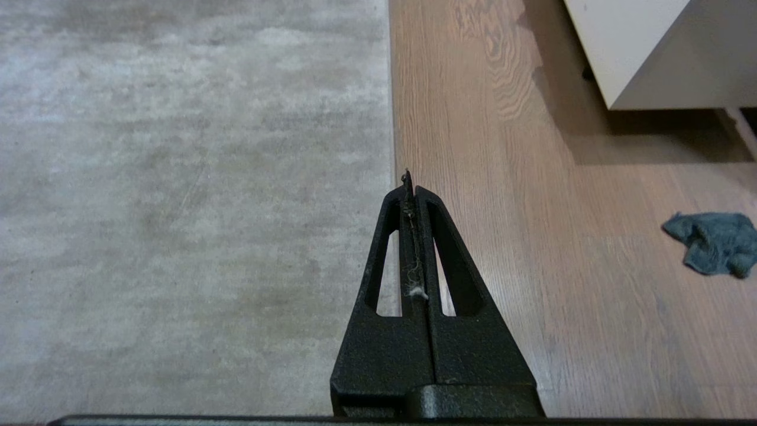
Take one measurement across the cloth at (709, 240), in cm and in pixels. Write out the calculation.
Actual size: about 13.0 cm
Opposite edges: (709, 212), (709, 275)
Size in pixels = 275 - 212 = 63 px
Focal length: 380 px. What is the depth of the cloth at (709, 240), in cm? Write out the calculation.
Depth = focal length * actual size / size in pixels = 380 * 13.0 / 63 = 78.4 cm
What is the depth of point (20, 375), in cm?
68.8
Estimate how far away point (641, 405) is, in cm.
65.6
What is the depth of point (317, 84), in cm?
100.1
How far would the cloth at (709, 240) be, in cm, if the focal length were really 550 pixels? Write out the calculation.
Depth = focal length * actual size / size in pixels = 550 * 13.0 / 63 = 113.5 cm
